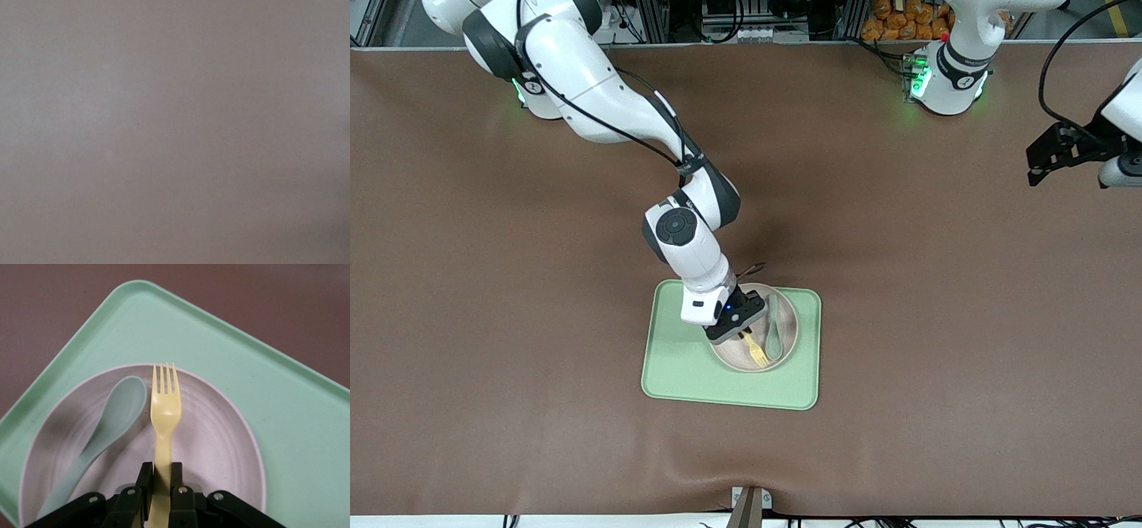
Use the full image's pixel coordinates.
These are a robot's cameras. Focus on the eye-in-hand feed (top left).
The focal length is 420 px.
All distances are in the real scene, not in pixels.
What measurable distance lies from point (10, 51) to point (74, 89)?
0.108m

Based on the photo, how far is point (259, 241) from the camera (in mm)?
608

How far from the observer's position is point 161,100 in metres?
0.620

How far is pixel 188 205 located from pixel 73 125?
0.207 metres

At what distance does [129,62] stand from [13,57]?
17.1 cm

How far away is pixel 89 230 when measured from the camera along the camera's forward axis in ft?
2.049

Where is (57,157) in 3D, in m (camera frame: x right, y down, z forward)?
(-0.175, 0.040, 0.629)

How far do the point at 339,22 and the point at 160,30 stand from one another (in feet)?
0.843

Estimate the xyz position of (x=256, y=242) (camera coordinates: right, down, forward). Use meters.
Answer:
(0.122, 0.167, 0.609)

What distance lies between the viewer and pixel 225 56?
2.021 feet

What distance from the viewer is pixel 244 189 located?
0.611 m

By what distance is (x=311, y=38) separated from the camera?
610 mm

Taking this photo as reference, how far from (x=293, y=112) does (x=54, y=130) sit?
1.155 ft

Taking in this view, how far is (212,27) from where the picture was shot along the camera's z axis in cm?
61.8

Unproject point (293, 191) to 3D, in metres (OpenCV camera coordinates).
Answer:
(0.177, 0.088, 0.607)

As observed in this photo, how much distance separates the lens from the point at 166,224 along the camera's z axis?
0.617 metres

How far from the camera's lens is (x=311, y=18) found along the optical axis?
0.611 meters

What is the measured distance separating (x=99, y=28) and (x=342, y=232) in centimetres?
46.7
